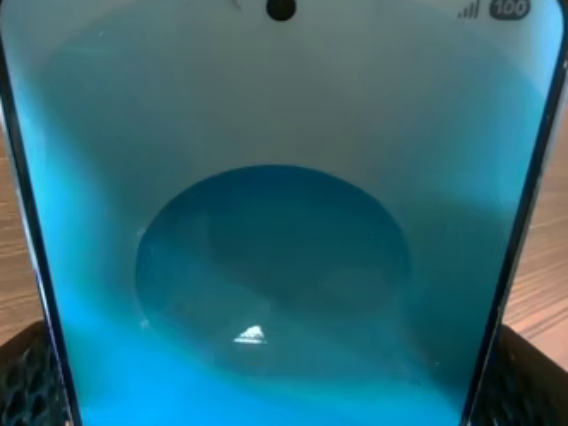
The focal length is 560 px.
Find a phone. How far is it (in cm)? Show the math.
Location: (278, 110)
Endpoints: (21, 203), (532, 203)
Size in the image = 532 − 21 = 511 px
True size ≈ 7.0 cm
Distance from the camera = focal length × true size ÷ size in the image = 560 × 7.0 ÷ 511 = 7.7 cm
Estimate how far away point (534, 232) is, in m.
0.416
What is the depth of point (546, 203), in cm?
41.0
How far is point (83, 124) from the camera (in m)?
0.072
